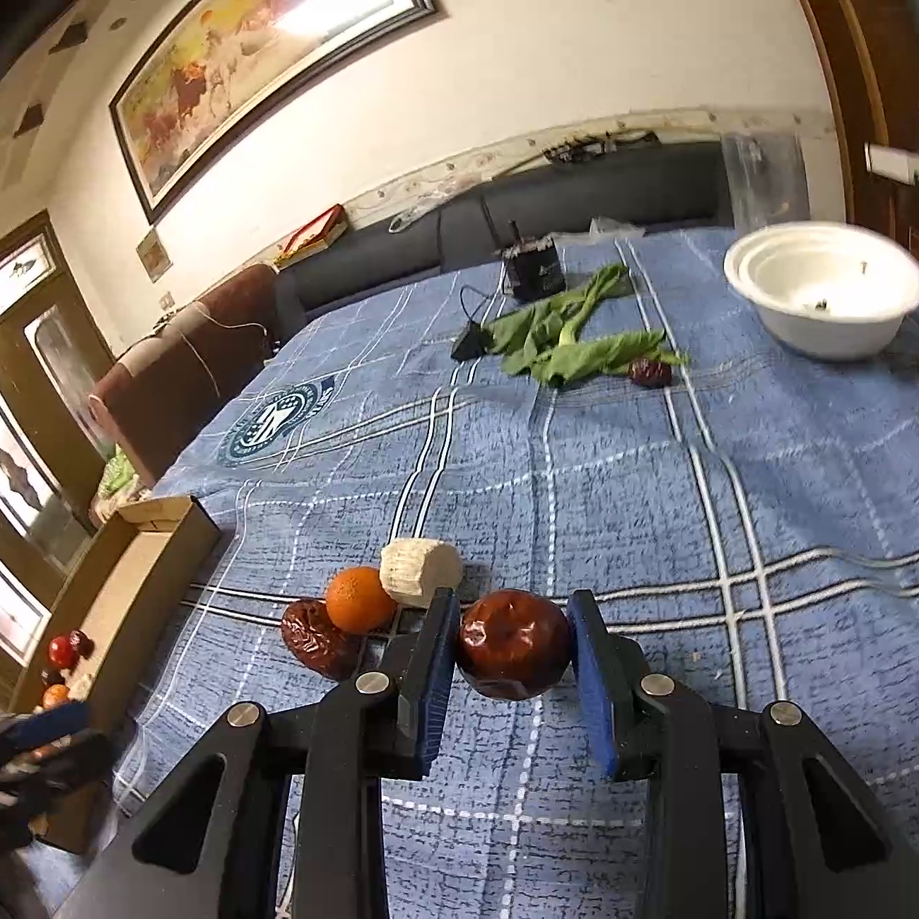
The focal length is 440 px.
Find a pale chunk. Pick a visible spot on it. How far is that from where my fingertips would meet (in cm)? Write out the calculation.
Where the fingertips would meet: pixel (512, 608), depth ≈ 12.9 cm
Pale chunk: pixel (419, 571), depth ≈ 16.5 cm
Forward = object depth − fingertip depth = 16.5 − 12.9 = 3.6 cm
Right of the fingertips ≈ -3.6 cm
Down from the fingertips ≈ -0.4 cm
Straight-line distance = √(forward² + right² + down²) = √(3.6² + (-3.6)² + (-0.4)²) = 5.1 cm
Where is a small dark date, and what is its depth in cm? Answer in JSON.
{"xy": [649, 372], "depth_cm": 24.4}
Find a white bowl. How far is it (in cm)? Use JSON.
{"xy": [827, 297], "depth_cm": 23.8}
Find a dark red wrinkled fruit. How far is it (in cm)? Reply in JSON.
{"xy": [513, 644], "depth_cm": 9.8}
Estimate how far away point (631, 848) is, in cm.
9.2
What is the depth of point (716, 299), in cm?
30.4
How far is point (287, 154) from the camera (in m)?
1.180
